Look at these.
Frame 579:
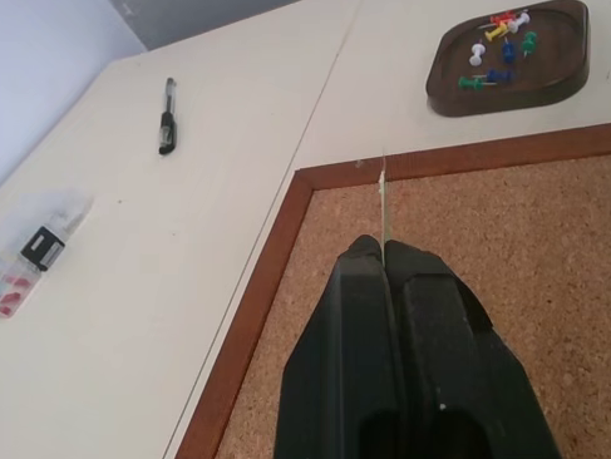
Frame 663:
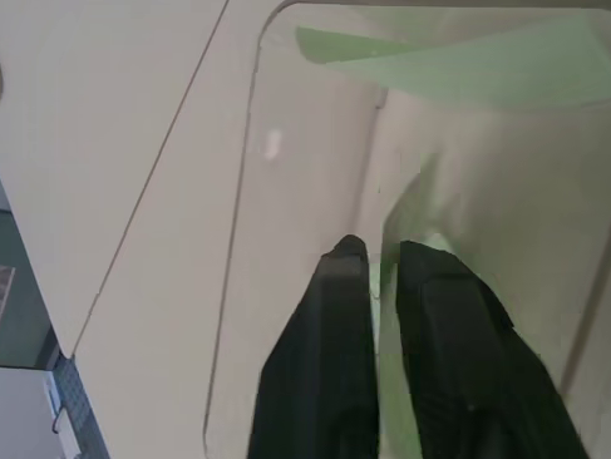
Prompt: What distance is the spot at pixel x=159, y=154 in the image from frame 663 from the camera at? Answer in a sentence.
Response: The depth of the spot at pixel x=159, y=154 in the image from frame 663 is 32.1 centimetres.

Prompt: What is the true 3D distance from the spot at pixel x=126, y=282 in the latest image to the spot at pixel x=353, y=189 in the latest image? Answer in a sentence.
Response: distance from the spot at pixel x=126, y=282 in the latest image to the spot at pixel x=353, y=189 in the latest image is roughly 23.3 centimetres

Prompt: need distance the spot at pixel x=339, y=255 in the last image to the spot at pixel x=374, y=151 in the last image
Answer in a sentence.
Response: The spot at pixel x=374, y=151 in the last image lies at a distance from the spot at pixel x=339, y=255 in the last image of about 10.5 centimetres.

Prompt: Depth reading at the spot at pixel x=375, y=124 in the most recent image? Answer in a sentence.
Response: The distance between the lens and the spot at pixel x=375, y=124 in the most recent image is 18.5 centimetres.

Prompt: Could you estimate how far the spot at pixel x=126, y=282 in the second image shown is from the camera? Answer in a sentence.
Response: The distance between the lens and the spot at pixel x=126, y=282 in the second image shown is 36.6 centimetres.

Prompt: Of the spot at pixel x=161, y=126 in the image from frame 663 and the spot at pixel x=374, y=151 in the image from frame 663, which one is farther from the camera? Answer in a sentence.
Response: Of the spot at pixel x=374, y=151 in the image from frame 663 and the spot at pixel x=161, y=126 in the image from frame 663, the one farther from the camera is the spot at pixel x=161, y=126 in the image from frame 663.

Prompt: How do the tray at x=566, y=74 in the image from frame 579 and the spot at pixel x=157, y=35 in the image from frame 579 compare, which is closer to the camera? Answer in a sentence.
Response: Between the tray at x=566, y=74 in the image from frame 579 and the spot at pixel x=157, y=35 in the image from frame 579, the one more in the foreground is the tray at x=566, y=74 in the image from frame 579.

